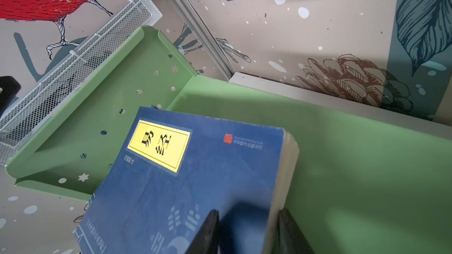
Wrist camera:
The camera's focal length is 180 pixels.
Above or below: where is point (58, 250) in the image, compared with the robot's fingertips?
below
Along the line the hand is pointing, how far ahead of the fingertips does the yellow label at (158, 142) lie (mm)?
70 millimeters
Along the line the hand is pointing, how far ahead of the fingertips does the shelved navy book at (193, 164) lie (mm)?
34 millimeters
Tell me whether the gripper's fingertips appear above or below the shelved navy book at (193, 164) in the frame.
below
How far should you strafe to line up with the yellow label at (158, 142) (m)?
left: 0.079 meters
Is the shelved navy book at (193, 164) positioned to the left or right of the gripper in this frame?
left
